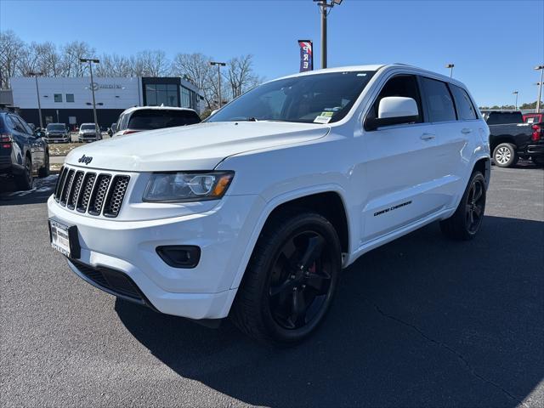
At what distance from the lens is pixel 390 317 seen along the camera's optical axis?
3154 mm

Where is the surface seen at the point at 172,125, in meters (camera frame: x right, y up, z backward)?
(-2.24, 1.78, -9.51)

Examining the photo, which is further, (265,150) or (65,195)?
(65,195)

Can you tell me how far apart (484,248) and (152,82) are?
62.1 metres

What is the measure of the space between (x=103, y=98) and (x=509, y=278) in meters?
66.5

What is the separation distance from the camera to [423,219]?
3973 millimetres

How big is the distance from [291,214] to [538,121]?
46.5 feet

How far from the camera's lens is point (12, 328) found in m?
2.95

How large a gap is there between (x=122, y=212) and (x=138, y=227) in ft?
0.54

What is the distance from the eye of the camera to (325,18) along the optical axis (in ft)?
44.9

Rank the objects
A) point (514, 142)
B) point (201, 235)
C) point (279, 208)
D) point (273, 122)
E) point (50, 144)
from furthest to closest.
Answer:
point (50, 144) → point (514, 142) → point (273, 122) → point (279, 208) → point (201, 235)

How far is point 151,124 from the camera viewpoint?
9586 mm

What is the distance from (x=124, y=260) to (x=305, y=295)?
1255 mm

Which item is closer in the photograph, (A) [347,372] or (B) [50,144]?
(A) [347,372]

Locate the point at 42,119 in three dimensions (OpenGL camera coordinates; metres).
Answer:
(-34.57, 12.76, -63.47)

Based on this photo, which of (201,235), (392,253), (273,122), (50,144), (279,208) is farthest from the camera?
(50,144)

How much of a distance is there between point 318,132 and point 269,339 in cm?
135

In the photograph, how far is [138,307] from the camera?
3.30 metres

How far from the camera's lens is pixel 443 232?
527 cm

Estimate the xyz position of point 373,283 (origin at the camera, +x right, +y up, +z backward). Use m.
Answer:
(0.92, -0.72, -3.81)

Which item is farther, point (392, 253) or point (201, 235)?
point (392, 253)

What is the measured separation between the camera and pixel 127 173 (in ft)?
7.52

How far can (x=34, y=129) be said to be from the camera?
1077 cm
